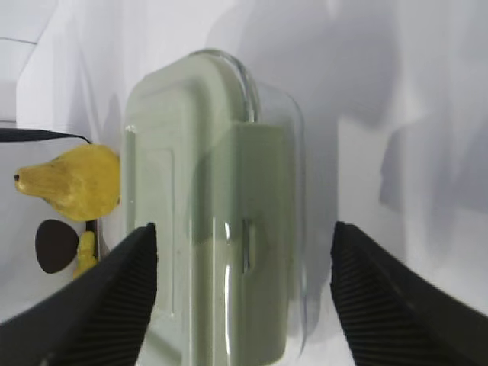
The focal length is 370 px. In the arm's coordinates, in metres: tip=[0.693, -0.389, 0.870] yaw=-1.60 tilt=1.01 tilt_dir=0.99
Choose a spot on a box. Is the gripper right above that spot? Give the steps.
Box: at (222, 229)
Where the gripper would land: (354, 231)
Error right in the image ≈ -0.012 m
Error up in the image ≈ 0.004 m
Image right, in the arm's axes = (cos(yaw), sin(yaw)) = (cos(-1.60), sin(-1.60)) = (-0.029, -1.000)
Image up, in the arm's axes = (-sin(yaw), cos(yaw)) = (1.000, -0.029)
Move = error right × image right + error up × image up = -0.012 × (-0.029, -1.000) + 0.004 × (1.000, -0.029) = (0.004, 0.012) m
Target = tip + move = (0.693, -0.389) + (0.004, 0.012) = (0.697, -0.377) m
Distance to move = √(0.004² + 0.012²) = 0.013 m
Lined up (within 0.02 m)? 0.013 < 0.02, so yes
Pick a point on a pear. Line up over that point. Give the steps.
Pear: at (72, 184)
Where the gripper would land: (354, 231)
Error right in the image ≈ -0.242 m
Error up in the image ≈ 0.020 m
Image right, in the arm's axes = (cos(yaw), sin(yaw)) = (cos(-1.60), sin(-1.60)) = (-0.029, -1.000)
Image up, in the arm's axes = (-sin(yaw), cos(yaw)) = (1.000, -0.029)
Move = error right × image right + error up × image up = -0.242 × (-0.029, -1.000) + 0.020 × (1.000, -0.029) = (0.027, 0.241) m
Target = tip + move = (0.693, -0.389) + (0.027, 0.241) = (0.720, -0.148) m
Distance to move = √(0.027² + 0.241²) = 0.243 m
Lined up before the move (within 0.02 m)? 0.243 ≥ 0.02, so no
